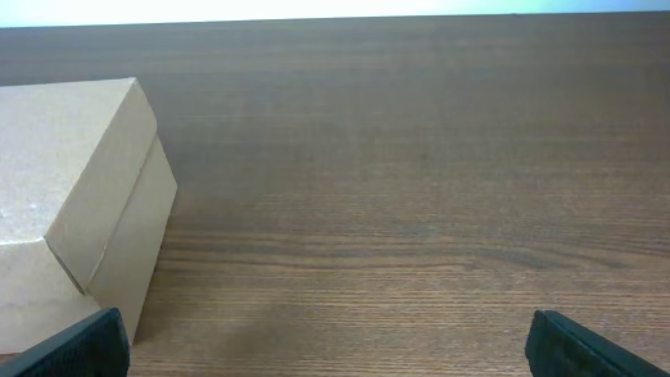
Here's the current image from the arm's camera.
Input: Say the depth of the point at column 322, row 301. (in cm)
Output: 26.1 cm.
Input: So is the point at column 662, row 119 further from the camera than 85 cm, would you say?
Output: No.
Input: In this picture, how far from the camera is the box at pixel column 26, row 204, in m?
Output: 0.183 m.
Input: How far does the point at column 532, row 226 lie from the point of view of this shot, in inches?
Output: 11.8 in.
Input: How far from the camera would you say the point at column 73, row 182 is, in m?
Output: 0.192 m.
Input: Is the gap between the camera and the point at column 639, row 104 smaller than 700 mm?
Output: Yes.
